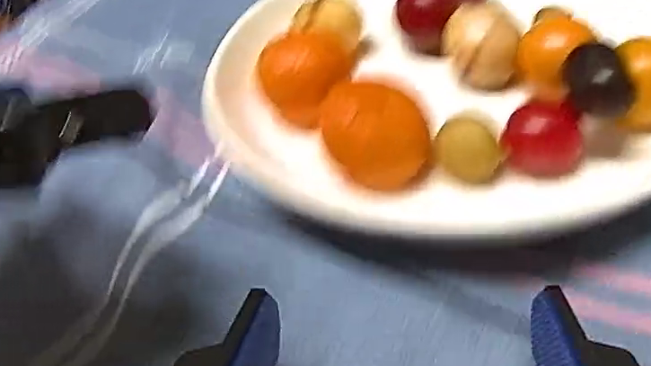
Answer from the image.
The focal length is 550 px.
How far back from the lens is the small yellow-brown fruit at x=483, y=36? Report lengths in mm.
240 millimeters
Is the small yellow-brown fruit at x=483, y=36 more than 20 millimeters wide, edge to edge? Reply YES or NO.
YES
